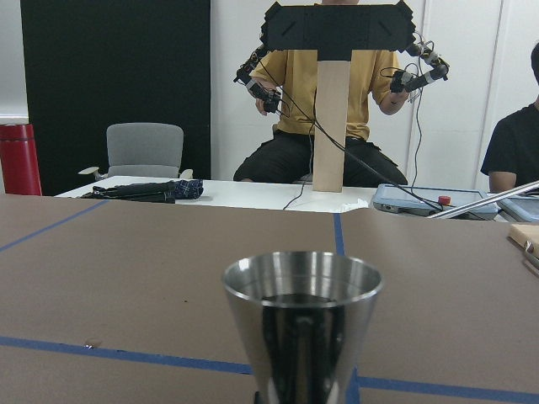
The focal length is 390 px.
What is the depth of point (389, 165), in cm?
143.4
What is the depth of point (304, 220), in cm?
60.0
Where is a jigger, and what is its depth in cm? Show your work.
Position in the image: (324, 317)
Edge pixels: (237, 327), (366, 327)
Apparent span = 366 - 237 = 129 px
True span ≈ 6.2 cm
Depth = focal length · true span / apparent span = 390 · 6.2 / 129 = 18.7 cm
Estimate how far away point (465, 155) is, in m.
2.42
